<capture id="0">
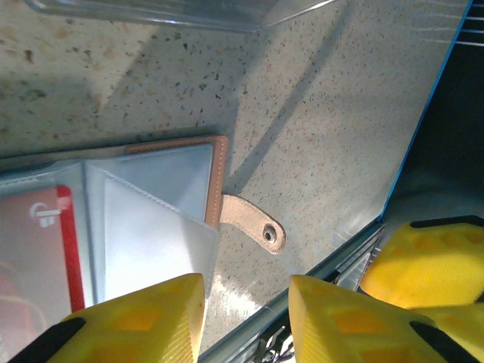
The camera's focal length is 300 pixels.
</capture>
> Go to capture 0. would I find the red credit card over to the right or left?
left
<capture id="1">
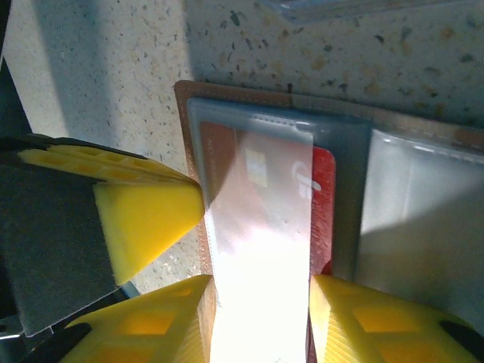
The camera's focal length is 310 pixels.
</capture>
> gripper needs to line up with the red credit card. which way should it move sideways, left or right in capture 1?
right
